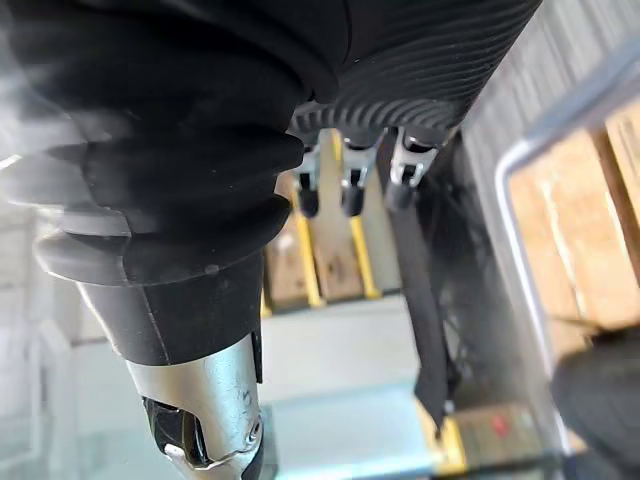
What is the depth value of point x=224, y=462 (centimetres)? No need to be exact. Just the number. 14
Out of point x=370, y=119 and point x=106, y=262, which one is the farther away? point x=370, y=119
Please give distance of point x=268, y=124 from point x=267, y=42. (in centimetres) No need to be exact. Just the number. 2
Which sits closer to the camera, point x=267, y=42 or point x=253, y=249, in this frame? point x=267, y=42
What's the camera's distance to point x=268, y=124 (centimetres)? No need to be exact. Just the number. 6
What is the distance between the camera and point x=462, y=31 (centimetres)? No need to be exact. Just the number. 6
